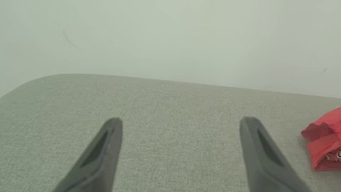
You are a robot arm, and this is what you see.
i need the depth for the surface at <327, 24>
Around 61.0 cm

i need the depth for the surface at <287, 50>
Around 63.6 cm

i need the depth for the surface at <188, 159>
Around 30.3 cm

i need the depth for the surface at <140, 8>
Around 63.2 cm

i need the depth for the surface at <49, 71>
Around 69.8 cm

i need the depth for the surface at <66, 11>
Around 64.8 cm

